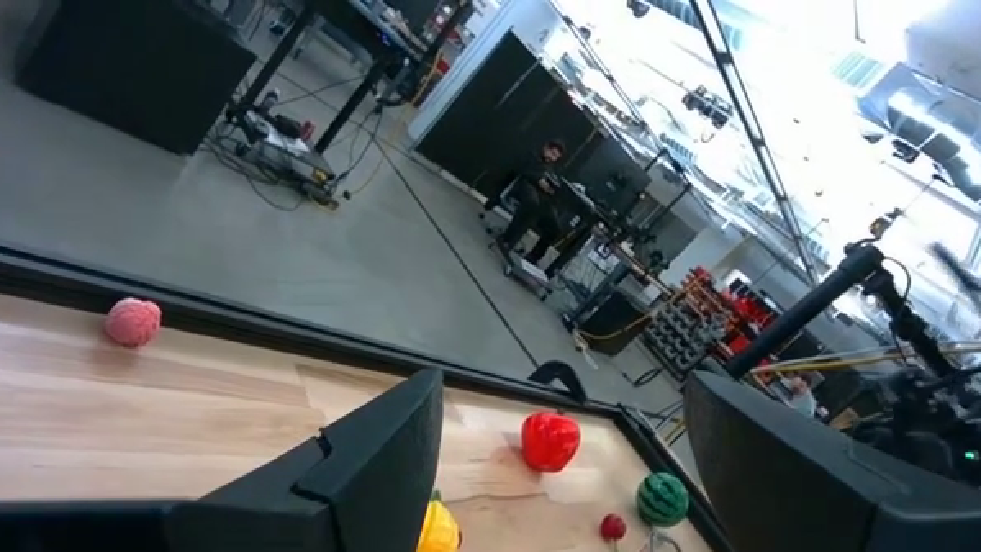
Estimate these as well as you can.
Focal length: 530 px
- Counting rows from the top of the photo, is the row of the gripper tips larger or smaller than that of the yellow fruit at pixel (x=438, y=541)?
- smaller
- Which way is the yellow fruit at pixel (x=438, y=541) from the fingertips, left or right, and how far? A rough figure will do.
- 5 cm to the left
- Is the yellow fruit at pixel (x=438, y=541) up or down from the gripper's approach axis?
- down
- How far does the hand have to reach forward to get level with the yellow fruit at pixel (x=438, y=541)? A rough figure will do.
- 13 cm
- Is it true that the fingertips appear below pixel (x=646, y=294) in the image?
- yes
